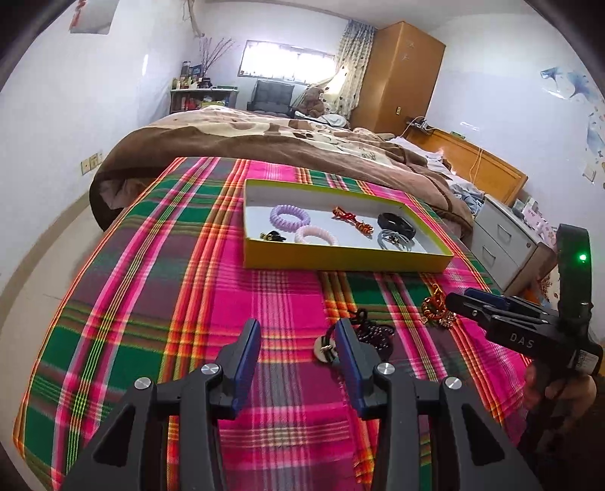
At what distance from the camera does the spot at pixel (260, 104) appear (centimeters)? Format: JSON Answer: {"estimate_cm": 223.1}
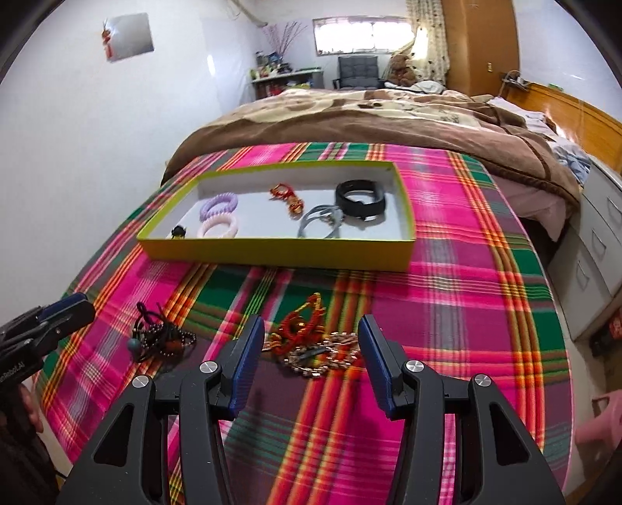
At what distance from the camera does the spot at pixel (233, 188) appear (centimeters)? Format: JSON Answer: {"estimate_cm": 31.7}
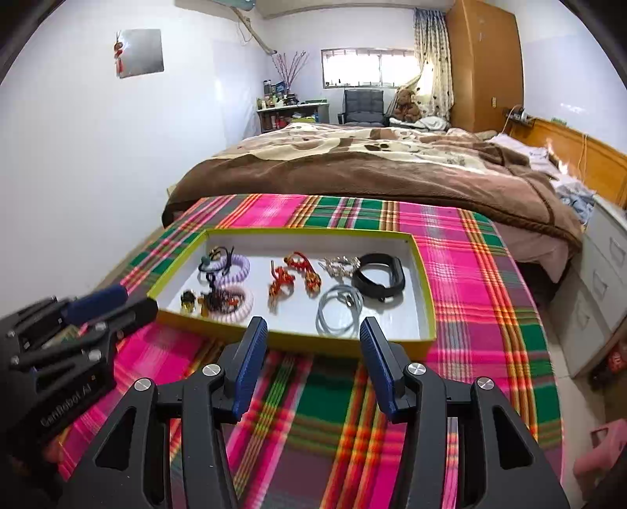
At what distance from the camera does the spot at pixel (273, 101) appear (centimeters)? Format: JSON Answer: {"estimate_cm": 233.1}
